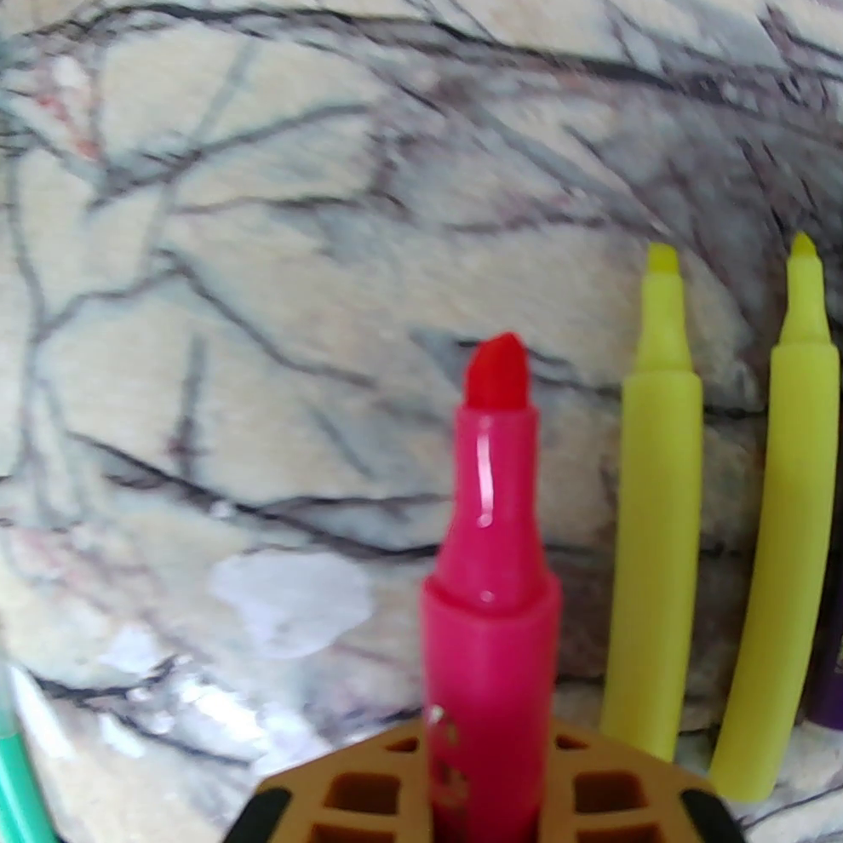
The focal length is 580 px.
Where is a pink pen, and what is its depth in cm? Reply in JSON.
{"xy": [495, 517], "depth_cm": 5.4}
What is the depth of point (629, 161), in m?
0.115
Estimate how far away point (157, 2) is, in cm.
13.4
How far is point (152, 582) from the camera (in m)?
0.111
